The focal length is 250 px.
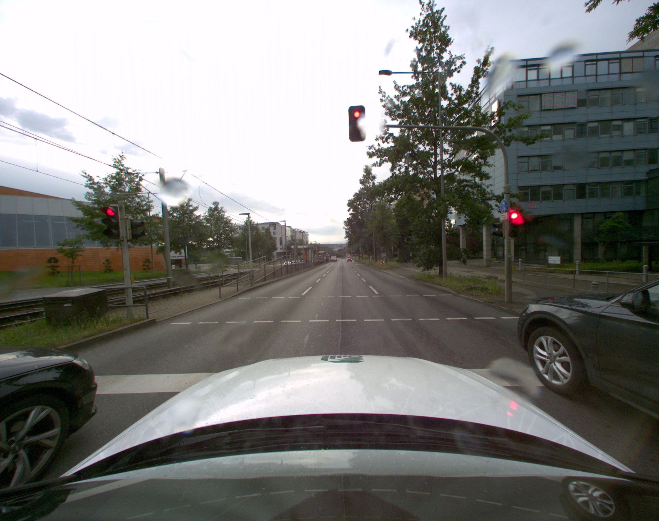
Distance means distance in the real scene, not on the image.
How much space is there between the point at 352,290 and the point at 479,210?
7.86 meters

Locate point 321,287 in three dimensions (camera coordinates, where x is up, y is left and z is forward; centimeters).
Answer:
(-144, 43, 1401)

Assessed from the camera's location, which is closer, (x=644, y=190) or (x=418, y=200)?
(x=418, y=200)

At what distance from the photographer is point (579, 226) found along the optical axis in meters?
28.3

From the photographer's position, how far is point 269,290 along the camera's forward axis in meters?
13.0

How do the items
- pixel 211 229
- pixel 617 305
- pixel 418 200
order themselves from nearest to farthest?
pixel 617 305 < pixel 418 200 < pixel 211 229

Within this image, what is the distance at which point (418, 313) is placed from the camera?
6.98 meters

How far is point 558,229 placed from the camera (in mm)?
28808

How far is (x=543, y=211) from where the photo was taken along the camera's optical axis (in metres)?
28.2

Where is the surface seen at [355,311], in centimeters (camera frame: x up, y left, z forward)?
(-147, -75, 737)

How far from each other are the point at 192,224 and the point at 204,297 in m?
34.7

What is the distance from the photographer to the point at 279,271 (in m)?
22.0

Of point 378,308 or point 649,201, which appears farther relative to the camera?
point 649,201

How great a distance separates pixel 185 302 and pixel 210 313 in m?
3.02

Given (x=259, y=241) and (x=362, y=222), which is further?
(x=259, y=241)

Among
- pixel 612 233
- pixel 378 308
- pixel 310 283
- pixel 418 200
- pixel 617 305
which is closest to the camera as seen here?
pixel 617 305

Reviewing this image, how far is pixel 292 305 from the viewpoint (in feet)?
28.3

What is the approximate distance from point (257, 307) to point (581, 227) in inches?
1477

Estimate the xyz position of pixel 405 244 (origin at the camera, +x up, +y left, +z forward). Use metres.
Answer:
(3.06, -14.45, 48.07)

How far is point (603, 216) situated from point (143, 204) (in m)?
54.1

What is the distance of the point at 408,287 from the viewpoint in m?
13.2

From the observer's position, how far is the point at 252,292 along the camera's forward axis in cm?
1243

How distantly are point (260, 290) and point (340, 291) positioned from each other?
4243mm
